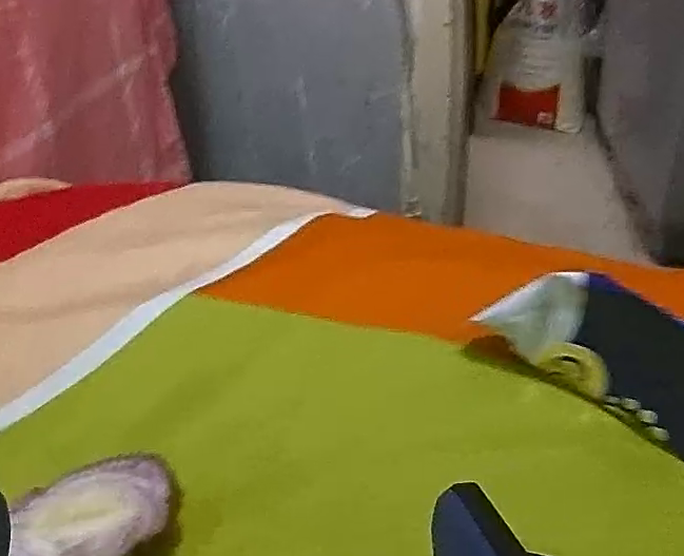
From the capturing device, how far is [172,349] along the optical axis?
19.3cm

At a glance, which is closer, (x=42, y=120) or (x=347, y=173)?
(x=42, y=120)

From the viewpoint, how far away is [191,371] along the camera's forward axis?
188 mm

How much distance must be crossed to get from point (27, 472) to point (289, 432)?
7.6 centimetres

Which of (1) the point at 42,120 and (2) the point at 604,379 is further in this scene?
(1) the point at 42,120

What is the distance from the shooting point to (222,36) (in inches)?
22.87

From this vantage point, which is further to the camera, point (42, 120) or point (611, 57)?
point (611, 57)

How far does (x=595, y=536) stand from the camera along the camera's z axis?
0.146m

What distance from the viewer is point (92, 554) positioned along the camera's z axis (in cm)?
13.3

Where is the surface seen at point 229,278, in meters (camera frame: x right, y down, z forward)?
(-0.038, 0.000, 0.219)

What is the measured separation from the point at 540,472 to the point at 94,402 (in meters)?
0.129

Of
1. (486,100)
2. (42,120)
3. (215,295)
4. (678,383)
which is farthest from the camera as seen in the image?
(486,100)

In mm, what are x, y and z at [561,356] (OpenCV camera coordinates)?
(62, 21, 174)

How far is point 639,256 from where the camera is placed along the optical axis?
1.066m

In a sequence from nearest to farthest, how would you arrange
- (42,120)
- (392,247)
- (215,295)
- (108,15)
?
(215,295) → (392,247) → (42,120) → (108,15)

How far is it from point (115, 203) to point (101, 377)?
112 mm

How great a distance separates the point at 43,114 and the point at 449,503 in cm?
36.7

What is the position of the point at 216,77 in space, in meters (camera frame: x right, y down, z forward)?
(-0.118, -0.198, 0.609)

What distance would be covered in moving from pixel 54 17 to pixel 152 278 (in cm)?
25.6

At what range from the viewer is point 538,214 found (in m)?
1.181

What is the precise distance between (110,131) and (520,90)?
1171mm

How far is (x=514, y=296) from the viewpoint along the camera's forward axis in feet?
0.559

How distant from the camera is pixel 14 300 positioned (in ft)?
0.682
